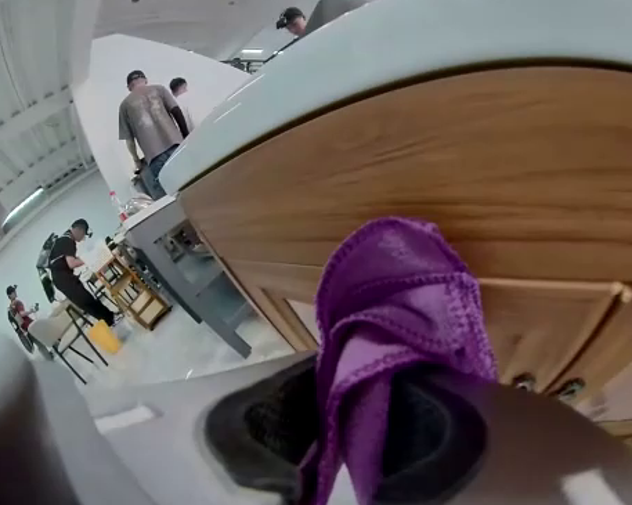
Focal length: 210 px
Say the depth of the spot at pixel column 304, row 310.
about 22.4 cm
How far does the cloth near column 394, row 311 lie from the point of view of this shot?
about 8.6 cm
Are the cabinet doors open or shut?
The cabinet doors are shut.
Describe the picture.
A gripper holds a purple cloth in front of a wooden cabinet with a pale countertop, while several people stand or work in the background of a large white room.
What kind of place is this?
A large indoor workshop-like space
Between the spot at pixel column 188, row 187 and the spot at pixel column 221, row 282, what's closest to the camera?
the spot at pixel column 188, row 187
Would you say the spot at pixel column 386, row 386 is behind the spot at pixel column 168, row 278, depth-wise, from the camera's view? Return a boolean.
false
